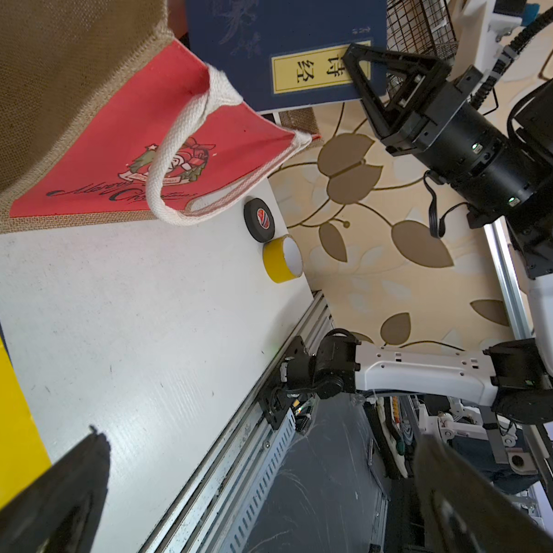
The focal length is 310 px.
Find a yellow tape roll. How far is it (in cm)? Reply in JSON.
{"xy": [284, 263], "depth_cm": 62.0}
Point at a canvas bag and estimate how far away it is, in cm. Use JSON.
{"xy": [99, 125], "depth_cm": 21.1}
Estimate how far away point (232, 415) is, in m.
0.467
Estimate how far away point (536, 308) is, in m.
0.333
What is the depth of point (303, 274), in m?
0.786
